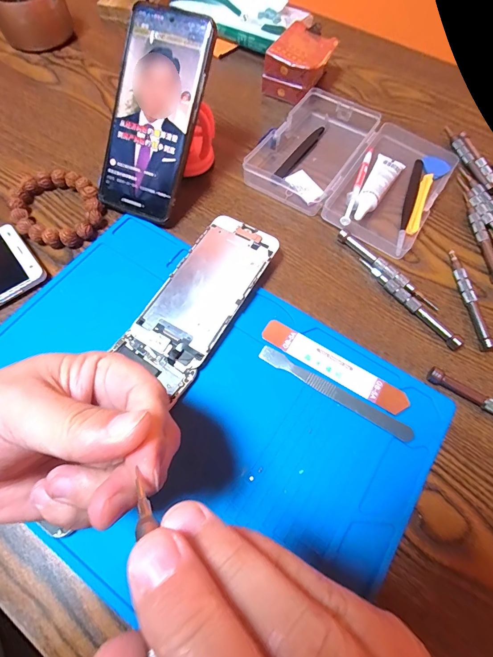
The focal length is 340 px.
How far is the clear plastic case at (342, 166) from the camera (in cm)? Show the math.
Edge pixels: (267, 134), (429, 215)
True span parallel to the image plane ≈ 18.3 cm
Span in pixels = sqrt((429 - 267)^2 + (215 - 134)^2) = 181 px
Distance from the camera = focal length * true span / span in pixels = 340 * 18.3 / 181 = 34.4 cm
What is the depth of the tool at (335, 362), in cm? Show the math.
Edge pixels: (264, 327), (407, 408)
True span parallel to the image plane ≈ 12.6 cm
Span in pixels = sqrt((407 - 264)^2 + (408 - 327)^2) = 164 px
Distance from the camera = focal length * true span / span in pixels = 340 * 12.6 / 164 = 26.1 cm
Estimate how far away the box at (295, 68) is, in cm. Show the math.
Edge pixels: (303, 22), (266, 95)
True span parallel to the image plane ≈ 9.7 cm
Span in pixels = sqrt((303 - 266)^2 + (95 - 22)^2) = 82 px
Distance from the camera = focal length * true span / span in pixels = 340 * 9.7 / 82 = 40.2 cm
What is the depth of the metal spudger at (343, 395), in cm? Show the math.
Edge pixels: (261, 349), (413, 438)
True span parallel to the image plane ≈ 13.1 cm
Span in pixels = sqrt((413 - 261)^2 + (438 - 349)^2) = 176 px
Distance from the camera = focal length * true span / span in pixels = 340 * 13.1 / 176 = 25.3 cm
